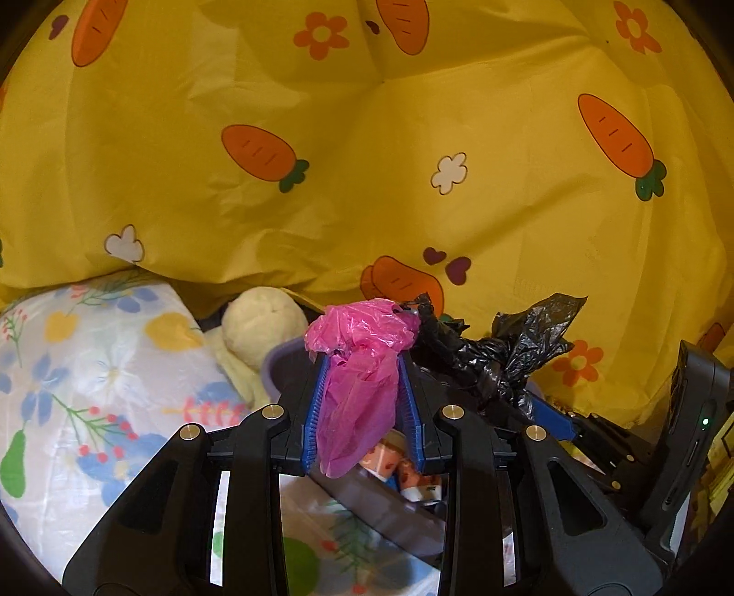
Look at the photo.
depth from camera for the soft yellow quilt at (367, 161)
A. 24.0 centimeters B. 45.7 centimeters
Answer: B. 45.7 centimeters
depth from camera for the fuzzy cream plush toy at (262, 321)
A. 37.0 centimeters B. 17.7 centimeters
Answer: A. 37.0 centimeters
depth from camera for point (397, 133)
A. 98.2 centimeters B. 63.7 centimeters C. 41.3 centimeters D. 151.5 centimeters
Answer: C. 41.3 centimeters
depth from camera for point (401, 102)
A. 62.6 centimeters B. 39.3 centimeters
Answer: B. 39.3 centimeters
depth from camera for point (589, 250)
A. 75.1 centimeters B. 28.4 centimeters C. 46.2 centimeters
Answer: B. 28.4 centimeters
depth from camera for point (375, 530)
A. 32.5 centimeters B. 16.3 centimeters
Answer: B. 16.3 centimeters
